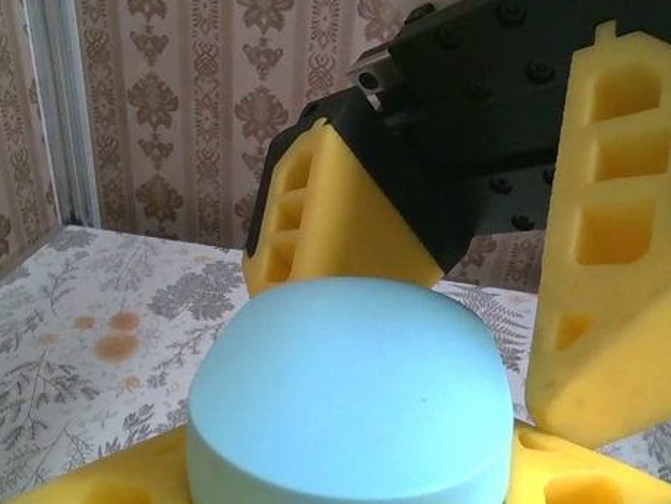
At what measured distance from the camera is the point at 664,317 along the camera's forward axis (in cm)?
7.4

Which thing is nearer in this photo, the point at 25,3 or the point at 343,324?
the point at 343,324

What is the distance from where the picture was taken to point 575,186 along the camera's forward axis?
0.087 m

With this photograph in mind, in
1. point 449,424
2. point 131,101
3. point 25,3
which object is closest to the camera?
point 449,424

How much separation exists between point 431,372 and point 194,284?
60.7cm

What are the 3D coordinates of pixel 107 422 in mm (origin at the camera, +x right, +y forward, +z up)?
(-186, 466, -139)

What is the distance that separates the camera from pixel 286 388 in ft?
0.208

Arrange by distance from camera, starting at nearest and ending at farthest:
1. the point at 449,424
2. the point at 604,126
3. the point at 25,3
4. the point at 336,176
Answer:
the point at 449,424
the point at 604,126
the point at 336,176
the point at 25,3

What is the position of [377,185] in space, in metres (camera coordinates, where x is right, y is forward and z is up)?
(0.011, 0.149, 0.017)

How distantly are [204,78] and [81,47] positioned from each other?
0.159 metres

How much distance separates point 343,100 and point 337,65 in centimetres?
54.4

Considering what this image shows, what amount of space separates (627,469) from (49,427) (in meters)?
0.481

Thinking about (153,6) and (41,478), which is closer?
(41,478)

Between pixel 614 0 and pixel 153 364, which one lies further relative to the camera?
pixel 153 364

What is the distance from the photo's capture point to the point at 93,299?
0.608 metres

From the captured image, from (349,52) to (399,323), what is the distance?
623 millimetres

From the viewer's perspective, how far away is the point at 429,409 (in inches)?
2.42

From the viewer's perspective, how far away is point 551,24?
0.117 meters

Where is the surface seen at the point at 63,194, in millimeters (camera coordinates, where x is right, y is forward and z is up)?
(-367, 766, 78)

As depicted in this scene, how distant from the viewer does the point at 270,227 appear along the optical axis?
14.2 cm

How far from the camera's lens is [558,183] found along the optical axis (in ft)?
0.295

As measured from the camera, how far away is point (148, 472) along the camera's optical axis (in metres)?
0.070

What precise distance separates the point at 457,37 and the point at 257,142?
2.004 ft
